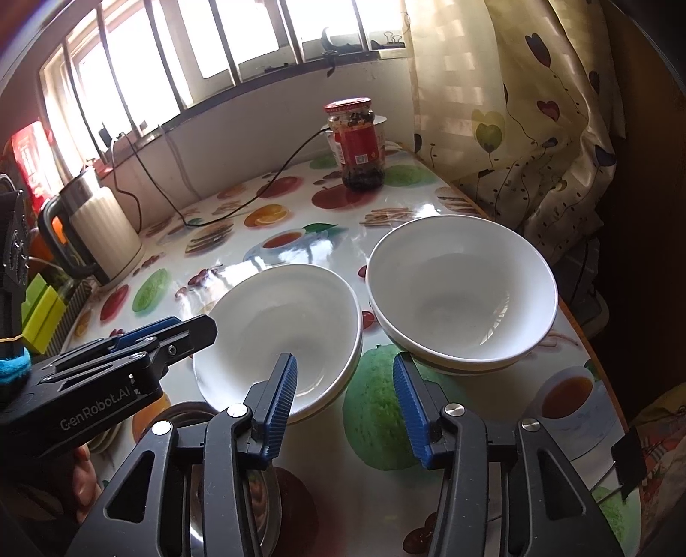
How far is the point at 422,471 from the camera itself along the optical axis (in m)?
0.127

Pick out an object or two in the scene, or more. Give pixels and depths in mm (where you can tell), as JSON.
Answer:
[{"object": "white kettle", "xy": [107, 232]}, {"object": "curtain", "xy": [536, 129], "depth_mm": 308}, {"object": "red-lidded jar", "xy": [356, 142], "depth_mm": 316}, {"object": "fruit-print table", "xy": [386, 206], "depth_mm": 328}]

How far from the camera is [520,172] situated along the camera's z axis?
0.349 meters

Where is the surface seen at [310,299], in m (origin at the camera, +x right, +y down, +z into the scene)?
(-0.022, 0.006, 0.175)

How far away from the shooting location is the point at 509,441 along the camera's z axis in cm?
6.1

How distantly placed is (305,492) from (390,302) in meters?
0.134

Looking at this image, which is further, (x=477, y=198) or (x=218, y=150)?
(x=218, y=150)

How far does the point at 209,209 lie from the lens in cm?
48.9

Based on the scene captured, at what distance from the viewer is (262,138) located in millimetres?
490

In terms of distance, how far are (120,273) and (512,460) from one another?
23.69 inches

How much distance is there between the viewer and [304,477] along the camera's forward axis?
0.138m

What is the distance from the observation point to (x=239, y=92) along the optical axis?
408mm

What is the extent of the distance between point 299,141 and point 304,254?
1.187ft

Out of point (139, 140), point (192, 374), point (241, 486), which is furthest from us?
point (139, 140)

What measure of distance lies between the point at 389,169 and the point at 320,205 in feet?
0.477

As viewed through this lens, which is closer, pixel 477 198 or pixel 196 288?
pixel 196 288

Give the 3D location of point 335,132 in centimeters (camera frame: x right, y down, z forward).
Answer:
(-1.1, -21.9, 31.8)

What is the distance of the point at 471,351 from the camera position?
14.1 cm
